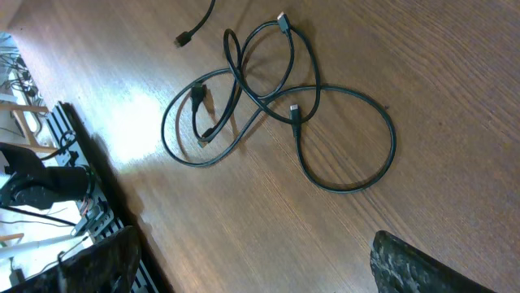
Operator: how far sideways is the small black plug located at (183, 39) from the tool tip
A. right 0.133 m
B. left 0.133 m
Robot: B
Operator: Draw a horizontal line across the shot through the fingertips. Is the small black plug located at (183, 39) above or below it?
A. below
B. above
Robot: B
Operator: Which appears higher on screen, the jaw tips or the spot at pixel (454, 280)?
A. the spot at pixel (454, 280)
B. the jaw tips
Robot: B
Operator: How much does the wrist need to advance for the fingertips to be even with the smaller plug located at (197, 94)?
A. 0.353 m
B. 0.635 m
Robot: A
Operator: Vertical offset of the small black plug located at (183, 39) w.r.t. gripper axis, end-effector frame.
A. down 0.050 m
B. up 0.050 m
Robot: B
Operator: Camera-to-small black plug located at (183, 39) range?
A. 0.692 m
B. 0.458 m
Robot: B
